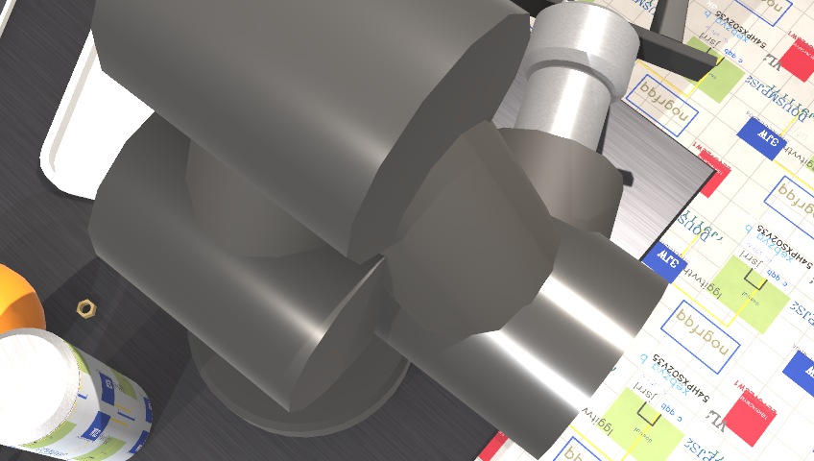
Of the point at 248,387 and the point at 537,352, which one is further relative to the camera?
the point at 248,387

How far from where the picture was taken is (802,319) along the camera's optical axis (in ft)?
3.921

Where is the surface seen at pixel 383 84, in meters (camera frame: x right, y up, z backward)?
(-0.007, 0.041, -0.261)

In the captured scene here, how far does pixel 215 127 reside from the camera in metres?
0.290

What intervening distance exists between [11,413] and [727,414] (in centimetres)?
95.7

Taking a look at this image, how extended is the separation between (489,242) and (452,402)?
0.215m

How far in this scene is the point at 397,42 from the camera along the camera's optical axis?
0.264m

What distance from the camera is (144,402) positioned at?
1.717 feet

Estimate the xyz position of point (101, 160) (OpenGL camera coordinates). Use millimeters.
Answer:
(-195, 44, -588)

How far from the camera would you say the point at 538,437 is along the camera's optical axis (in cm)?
39.0

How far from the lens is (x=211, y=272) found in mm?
351

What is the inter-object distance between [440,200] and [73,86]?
35.9 cm

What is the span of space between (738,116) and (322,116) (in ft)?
3.739

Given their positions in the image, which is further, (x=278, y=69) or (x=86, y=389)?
(x=86, y=389)

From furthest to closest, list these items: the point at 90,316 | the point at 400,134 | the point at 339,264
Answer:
the point at 90,316
the point at 339,264
the point at 400,134

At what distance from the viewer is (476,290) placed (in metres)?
0.363

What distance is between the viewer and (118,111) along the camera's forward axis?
0.599 metres

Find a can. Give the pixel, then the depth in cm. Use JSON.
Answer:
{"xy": [67, 400], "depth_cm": 41.1}
